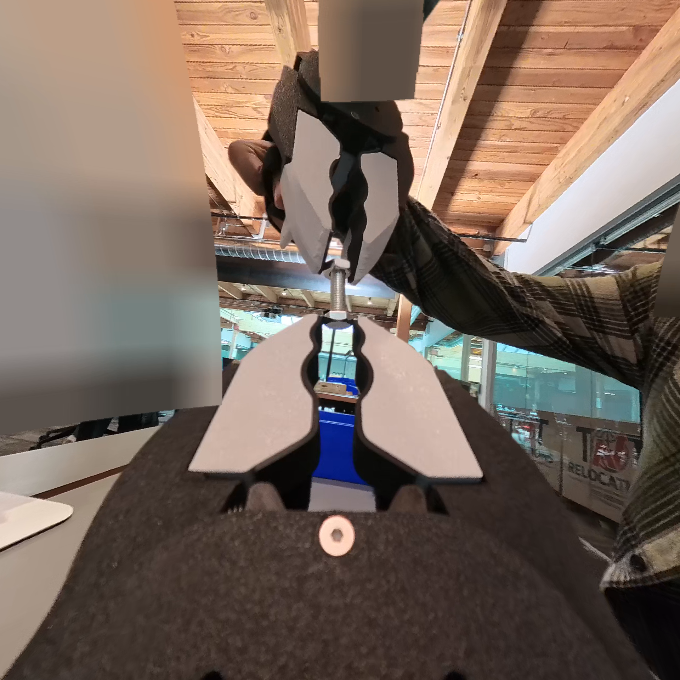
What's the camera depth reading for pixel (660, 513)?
The distance between the lens and pixel (660, 513) is 0.8 ft.
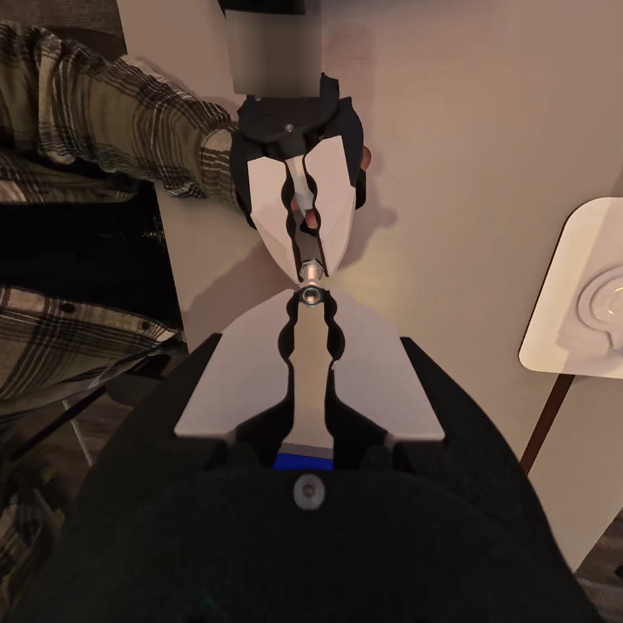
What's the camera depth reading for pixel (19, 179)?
The distance between the lens and pixel (19, 179) is 0.9 ft.
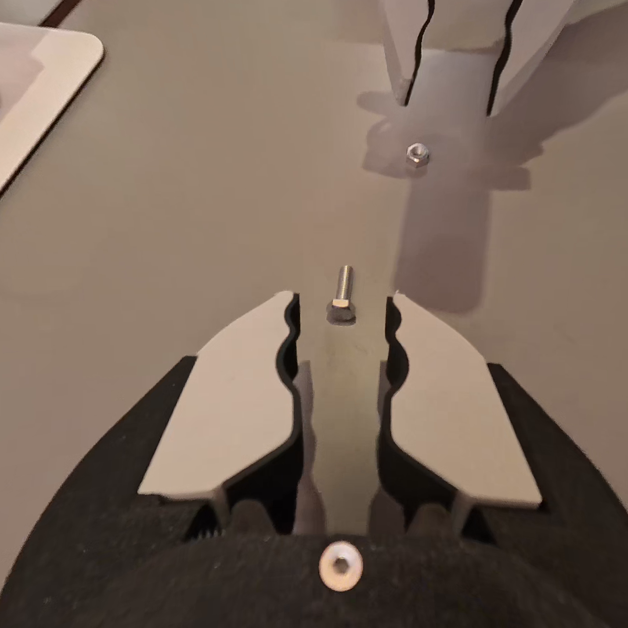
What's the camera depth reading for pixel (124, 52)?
The distance between the lens and pixel (124, 52) is 1.0 ft.
